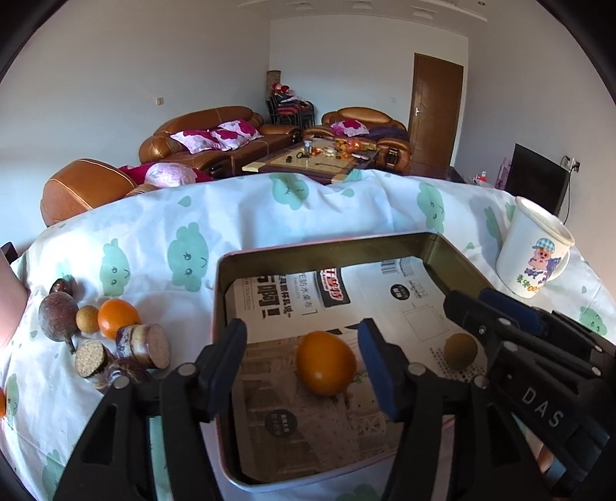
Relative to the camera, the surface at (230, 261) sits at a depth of 17 cm.
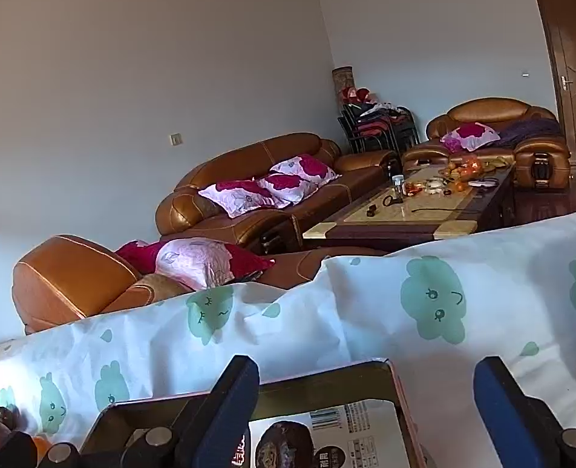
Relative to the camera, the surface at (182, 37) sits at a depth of 286 cm.
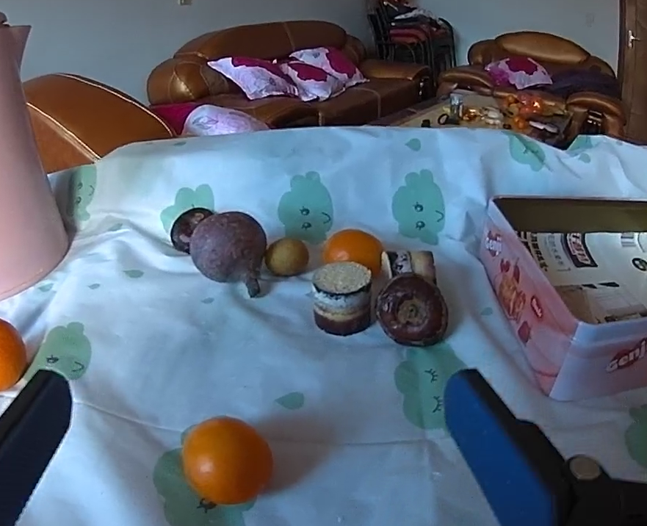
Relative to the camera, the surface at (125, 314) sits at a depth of 27 cm.
